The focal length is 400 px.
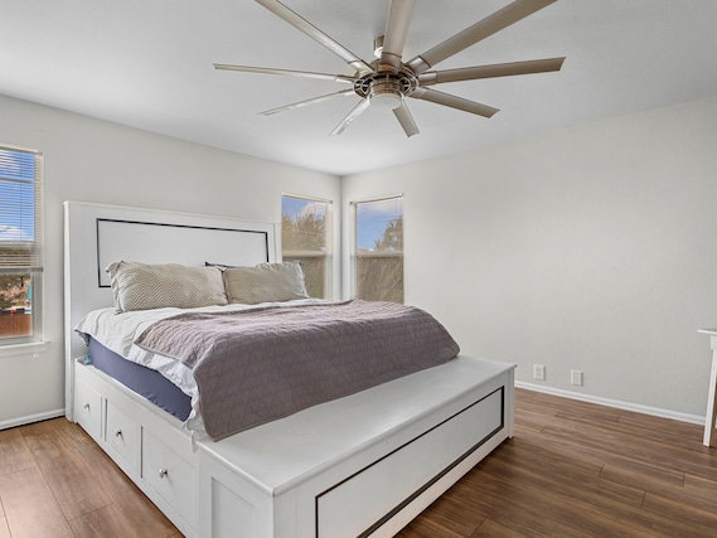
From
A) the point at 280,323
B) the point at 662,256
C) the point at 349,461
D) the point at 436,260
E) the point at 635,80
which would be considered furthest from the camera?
the point at 436,260

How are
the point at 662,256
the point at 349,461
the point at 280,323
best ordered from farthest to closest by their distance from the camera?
1. the point at 662,256
2. the point at 280,323
3. the point at 349,461

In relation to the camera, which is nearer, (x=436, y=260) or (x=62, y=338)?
(x=62, y=338)

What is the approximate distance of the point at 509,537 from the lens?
1709 mm

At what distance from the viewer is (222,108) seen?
2.97 m

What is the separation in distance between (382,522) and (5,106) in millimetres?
3534

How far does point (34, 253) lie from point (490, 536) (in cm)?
340

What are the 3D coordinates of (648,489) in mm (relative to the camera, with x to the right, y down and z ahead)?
(1470, 1121, 2093)

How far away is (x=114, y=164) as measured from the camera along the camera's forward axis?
3237mm

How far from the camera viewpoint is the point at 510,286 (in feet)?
12.6

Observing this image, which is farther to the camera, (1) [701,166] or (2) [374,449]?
(1) [701,166]

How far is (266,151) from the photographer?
4.11 meters

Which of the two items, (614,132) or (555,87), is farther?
(614,132)

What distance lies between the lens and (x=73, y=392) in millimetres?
2834

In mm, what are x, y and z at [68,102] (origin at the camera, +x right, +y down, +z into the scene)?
(-2107, -1208, 2819)

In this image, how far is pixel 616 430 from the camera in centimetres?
284

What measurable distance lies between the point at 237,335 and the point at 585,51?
237 centimetres

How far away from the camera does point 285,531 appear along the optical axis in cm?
127

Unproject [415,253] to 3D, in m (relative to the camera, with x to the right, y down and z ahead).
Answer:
(0.64, -0.17, 4.55)

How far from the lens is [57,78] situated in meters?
2.46

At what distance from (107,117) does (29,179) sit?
0.74 m

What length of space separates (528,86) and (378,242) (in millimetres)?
2611

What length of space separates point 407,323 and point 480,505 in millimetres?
1029
